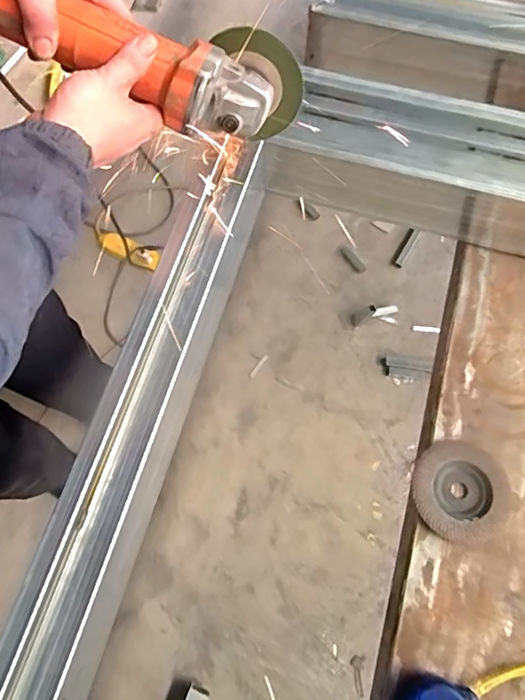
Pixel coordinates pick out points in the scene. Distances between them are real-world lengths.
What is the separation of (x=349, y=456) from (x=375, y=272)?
48.5cm

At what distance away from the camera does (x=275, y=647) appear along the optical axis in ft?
3.581

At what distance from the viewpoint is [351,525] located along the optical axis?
1158mm

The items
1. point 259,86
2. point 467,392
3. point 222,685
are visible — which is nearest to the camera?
point 259,86

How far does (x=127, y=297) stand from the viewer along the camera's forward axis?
1299 mm

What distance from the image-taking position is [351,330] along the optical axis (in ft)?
4.247

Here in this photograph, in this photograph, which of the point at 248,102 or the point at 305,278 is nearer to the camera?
the point at 248,102

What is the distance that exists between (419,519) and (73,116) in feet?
1.599

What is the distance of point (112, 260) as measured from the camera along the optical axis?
4.589ft

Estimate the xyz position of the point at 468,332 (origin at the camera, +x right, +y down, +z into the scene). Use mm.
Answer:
(236, -22, 581)

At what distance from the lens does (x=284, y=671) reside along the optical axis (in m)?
1.083

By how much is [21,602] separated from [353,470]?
0.880m

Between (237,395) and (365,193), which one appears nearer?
(365,193)

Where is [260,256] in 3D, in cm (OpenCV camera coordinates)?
(-0.4, -25.7, 136.0)

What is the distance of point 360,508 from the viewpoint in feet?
3.841

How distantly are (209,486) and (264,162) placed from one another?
2.661 feet

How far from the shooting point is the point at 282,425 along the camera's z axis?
1224mm

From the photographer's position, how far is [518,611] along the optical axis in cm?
49.9

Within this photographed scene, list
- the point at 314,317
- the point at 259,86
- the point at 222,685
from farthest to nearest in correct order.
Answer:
1. the point at 314,317
2. the point at 222,685
3. the point at 259,86

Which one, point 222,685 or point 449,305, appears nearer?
point 449,305

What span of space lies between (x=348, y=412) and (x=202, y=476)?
1.236 ft

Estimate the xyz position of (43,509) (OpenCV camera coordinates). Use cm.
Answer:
(-54.5, 39.2, 128.4)

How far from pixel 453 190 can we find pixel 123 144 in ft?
1.133
